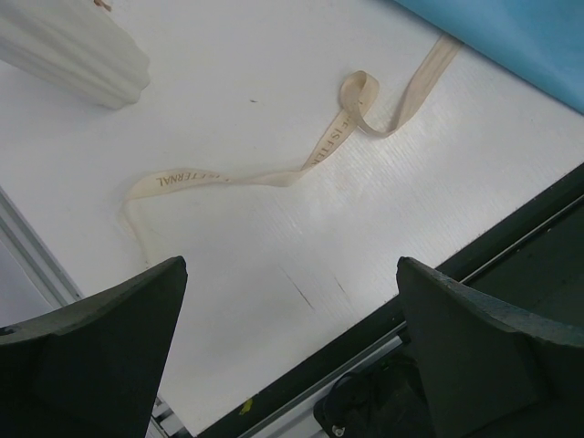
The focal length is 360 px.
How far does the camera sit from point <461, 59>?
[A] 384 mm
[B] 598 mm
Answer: A
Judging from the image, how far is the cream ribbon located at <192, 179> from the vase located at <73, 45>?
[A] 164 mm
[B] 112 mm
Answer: A
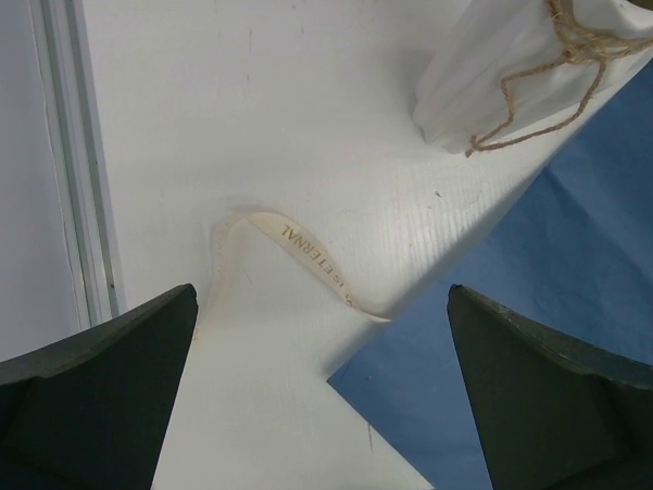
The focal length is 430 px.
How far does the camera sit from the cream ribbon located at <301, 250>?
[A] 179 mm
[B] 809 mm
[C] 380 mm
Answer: C
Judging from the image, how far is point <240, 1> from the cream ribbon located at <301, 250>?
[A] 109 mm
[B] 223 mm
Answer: B
